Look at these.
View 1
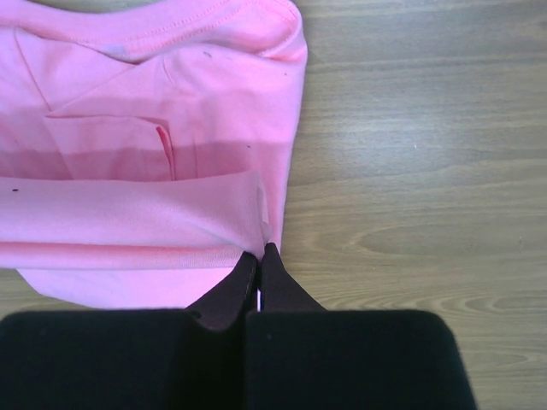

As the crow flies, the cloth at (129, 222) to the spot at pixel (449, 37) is 19.4 cm.
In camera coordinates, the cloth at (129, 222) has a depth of 16.0 cm.
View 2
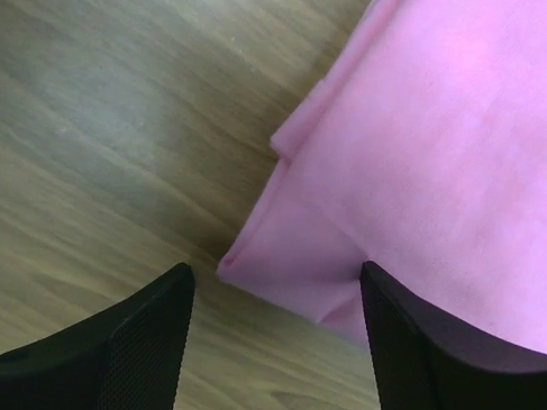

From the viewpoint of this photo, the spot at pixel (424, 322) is 9.1 cm away.
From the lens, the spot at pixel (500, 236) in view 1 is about 24.9 cm away.
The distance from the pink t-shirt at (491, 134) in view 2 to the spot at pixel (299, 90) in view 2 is 5.8 cm.
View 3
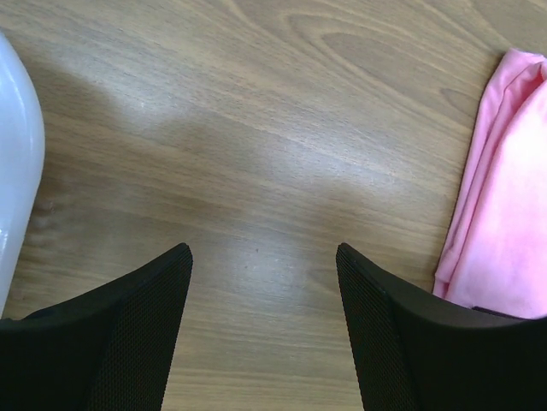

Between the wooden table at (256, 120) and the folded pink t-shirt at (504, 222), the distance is 20.9 cm.
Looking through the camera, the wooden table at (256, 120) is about 19.8 cm away.
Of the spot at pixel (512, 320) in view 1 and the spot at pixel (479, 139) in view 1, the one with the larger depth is the spot at pixel (512, 320) in view 1.
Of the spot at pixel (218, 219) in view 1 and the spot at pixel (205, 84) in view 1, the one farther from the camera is the spot at pixel (205, 84) in view 1.
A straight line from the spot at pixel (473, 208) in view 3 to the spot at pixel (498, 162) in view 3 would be 3.8 cm long.
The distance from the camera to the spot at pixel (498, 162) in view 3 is 24.3 cm.
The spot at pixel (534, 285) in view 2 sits 14.4 cm from the camera.
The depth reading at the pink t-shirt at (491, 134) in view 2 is 12.8 cm.
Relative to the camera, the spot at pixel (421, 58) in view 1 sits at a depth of 19.0 cm.
